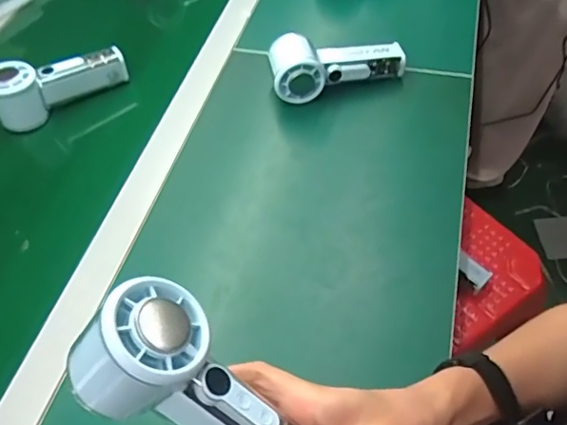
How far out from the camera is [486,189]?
148.0 centimetres

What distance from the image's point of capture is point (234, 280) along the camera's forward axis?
48.1 cm

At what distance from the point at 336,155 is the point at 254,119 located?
0.112 m

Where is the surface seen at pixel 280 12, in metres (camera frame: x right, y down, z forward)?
(-0.005, -0.333, 0.894)

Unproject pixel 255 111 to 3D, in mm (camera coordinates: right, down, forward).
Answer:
(-32, -118, 631)

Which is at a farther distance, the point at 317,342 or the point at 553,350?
the point at 317,342

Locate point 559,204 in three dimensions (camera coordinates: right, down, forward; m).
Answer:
(0.746, -0.020, 1.419)

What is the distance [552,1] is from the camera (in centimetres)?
101.7

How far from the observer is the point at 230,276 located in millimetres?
483

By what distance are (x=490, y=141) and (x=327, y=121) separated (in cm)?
85.6

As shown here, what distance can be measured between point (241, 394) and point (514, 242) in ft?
2.182

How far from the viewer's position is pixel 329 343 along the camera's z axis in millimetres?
442

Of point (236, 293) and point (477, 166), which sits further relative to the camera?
point (477, 166)

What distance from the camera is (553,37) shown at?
3.600 ft

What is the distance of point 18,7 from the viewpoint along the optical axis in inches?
32.65

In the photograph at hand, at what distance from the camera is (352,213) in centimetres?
52.8

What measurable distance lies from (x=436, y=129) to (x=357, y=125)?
0.287 feet

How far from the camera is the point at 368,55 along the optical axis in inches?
24.44

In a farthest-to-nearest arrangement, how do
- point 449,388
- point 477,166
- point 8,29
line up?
point 477,166, point 8,29, point 449,388

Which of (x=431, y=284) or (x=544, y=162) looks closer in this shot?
(x=431, y=284)

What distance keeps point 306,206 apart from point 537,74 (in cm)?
89.9

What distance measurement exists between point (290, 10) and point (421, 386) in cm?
72.1

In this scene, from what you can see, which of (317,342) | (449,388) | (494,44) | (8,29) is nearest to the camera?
(449,388)
